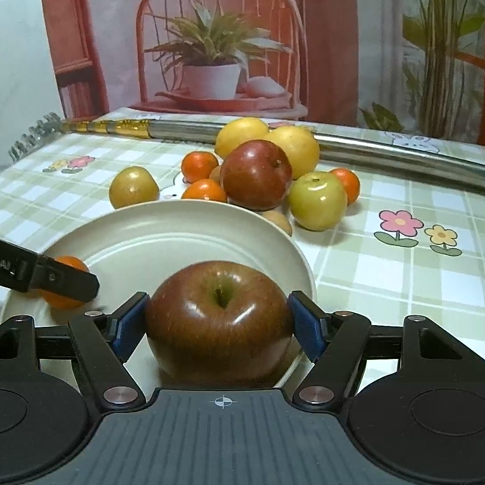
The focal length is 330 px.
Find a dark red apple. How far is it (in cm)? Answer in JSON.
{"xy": [218, 321], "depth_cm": 11.3}
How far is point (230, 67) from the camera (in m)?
0.69
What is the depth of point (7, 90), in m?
1.15
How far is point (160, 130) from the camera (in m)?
0.47
